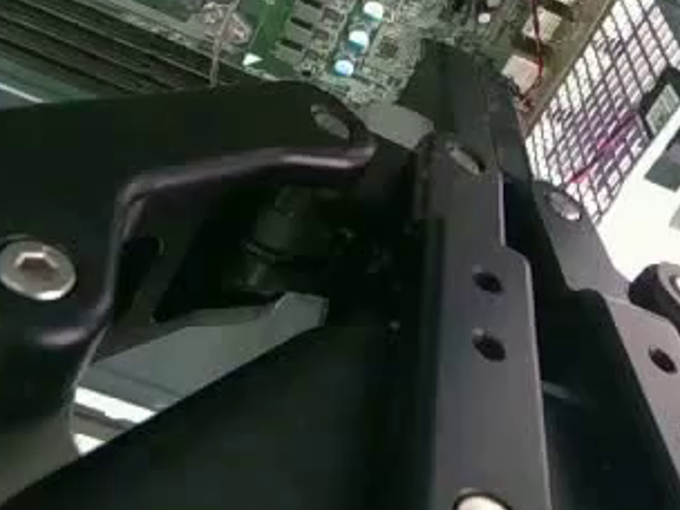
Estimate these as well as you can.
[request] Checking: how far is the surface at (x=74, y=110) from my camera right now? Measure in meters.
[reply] Roughly 0.094 meters.
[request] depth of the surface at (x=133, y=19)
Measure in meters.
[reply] It's 0.361 meters away.
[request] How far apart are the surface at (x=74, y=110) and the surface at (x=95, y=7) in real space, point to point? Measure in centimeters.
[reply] roughly 28.7 centimeters
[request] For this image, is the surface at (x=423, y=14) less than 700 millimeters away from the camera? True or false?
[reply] true
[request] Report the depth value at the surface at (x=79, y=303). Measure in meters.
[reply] Looks like 0.074 meters.
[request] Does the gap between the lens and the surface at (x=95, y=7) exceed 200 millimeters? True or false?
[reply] true
